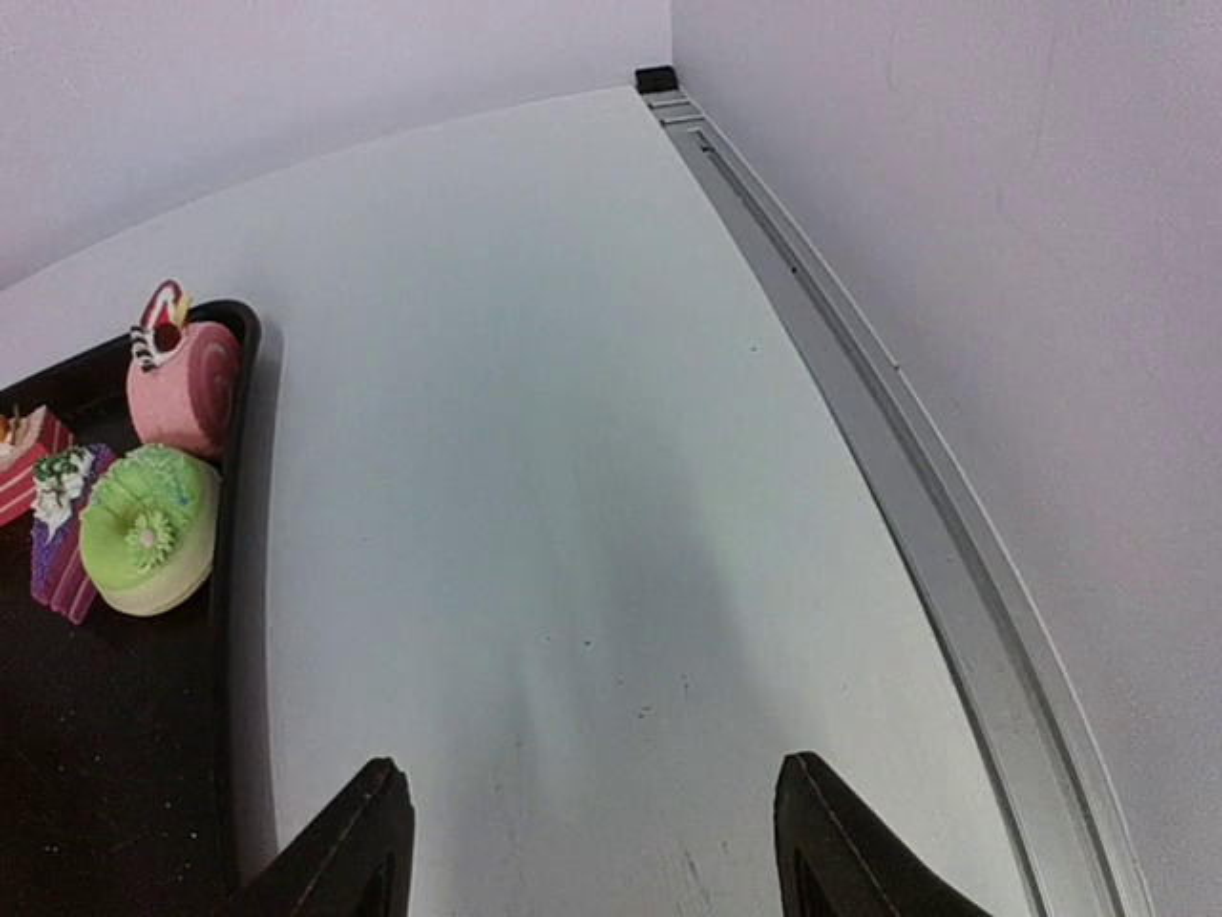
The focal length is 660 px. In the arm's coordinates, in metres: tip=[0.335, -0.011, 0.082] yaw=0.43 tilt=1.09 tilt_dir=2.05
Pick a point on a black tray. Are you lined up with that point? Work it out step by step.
Black tray: at (117, 803)
Spot straight below the gripper: (623, 829)
Gap right in the picture ≈ -0.179 m
Gap up in the picture ≈ -0.010 m (as if seen from straight overhead; perspective puts the point's pixel above the landing spot)
Picture right, in the arm's axes = (cos(yaw), sin(yaw)) = (cos(0.43), sin(0.43)) = (0.909, 0.417)
Picture up, in the arm's axes = (-sin(yaw), cos(yaw)) = (-0.417, 0.909)
Move = gap right × picture right + gap up × picture up = -0.179 × (0.909, 0.417) + (-0.010) × (-0.417, 0.909) = (-0.159, -0.084) m
Target = tip + move = (0.335, -0.011) + (-0.159, -0.084) = (0.176, -0.095) m
Distance to move = √((-0.159)² + (-0.084)²) = 0.180 m
Lined up (within 0.02 m)? 0.180 ≥ 0.02, so no
